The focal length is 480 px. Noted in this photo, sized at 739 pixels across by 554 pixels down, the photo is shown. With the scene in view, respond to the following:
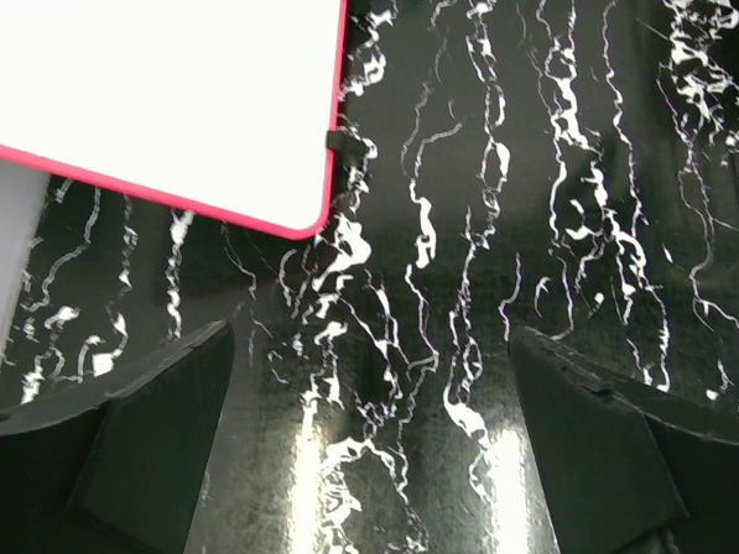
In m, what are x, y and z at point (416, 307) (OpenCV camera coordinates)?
(0.032, 0.021, 0.328)

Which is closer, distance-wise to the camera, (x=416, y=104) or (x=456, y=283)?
(x=456, y=283)

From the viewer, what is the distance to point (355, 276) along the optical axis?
0.34 metres

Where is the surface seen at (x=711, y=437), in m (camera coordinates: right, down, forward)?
(0.049, 0.023, 0.067)

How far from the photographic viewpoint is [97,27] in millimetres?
259

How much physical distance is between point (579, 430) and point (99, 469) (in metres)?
0.09

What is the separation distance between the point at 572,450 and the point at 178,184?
23.8cm

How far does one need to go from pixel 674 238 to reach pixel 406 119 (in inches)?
8.30

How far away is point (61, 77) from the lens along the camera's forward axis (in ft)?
0.80

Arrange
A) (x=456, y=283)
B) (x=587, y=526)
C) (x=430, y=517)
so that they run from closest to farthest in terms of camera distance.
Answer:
(x=587, y=526)
(x=430, y=517)
(x=456, y=283)

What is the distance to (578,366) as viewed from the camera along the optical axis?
107mm

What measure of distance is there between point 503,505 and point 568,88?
1.003ft

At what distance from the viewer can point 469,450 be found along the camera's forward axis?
30.0cm

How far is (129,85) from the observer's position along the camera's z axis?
10.33 inches

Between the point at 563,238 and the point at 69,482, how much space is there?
326 mm

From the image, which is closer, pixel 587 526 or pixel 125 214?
pixel 587 526

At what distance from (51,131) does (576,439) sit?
0.26 m

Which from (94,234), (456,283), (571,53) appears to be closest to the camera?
(456,283)

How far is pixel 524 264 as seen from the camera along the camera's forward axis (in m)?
0.33

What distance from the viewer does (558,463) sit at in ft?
0.37

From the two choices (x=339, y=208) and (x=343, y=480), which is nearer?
(x=343, y=480)

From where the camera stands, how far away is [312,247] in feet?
1.13

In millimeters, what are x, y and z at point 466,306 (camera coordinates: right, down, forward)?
(65, 20, 326)
